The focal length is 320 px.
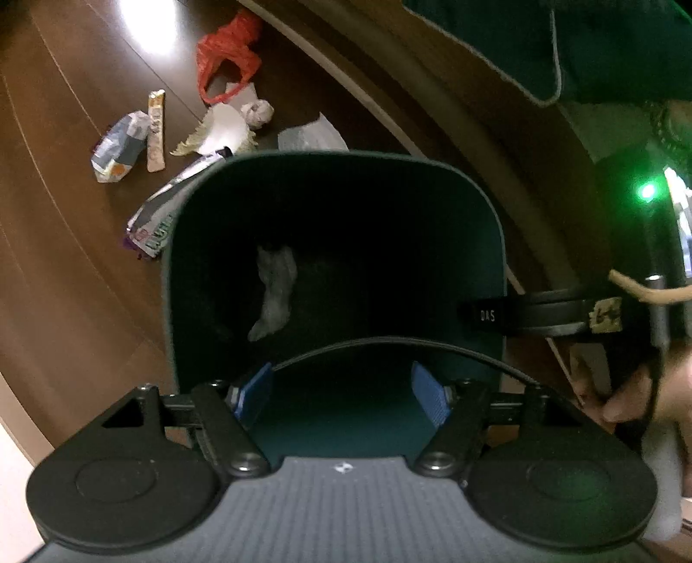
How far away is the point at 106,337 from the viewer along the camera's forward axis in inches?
15.61

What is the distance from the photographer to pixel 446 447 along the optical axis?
0.066 metres

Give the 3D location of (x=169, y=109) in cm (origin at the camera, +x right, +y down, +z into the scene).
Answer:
(-30.0, -29.9, 40.2)

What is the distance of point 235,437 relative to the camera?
0.228ft

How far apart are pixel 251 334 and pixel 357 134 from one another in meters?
0.342

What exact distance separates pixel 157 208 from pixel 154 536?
450 millimetres

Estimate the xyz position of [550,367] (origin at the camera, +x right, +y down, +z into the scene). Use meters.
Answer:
(0.394, 0.146, 0.567)

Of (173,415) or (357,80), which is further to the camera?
(357,80)

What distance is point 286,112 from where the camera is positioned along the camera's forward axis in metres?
0.446

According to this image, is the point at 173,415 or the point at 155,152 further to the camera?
the point at 155,152

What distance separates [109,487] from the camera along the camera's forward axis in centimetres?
4.2

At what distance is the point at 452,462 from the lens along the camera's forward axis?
6.0 centimetres

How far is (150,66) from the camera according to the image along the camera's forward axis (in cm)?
38.1

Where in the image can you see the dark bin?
(485, 206)

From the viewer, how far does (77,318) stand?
38.2 centimetres

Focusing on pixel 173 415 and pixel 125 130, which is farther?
pixel 125 130

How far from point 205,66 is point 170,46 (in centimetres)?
10.8

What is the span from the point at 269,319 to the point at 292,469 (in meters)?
0.394
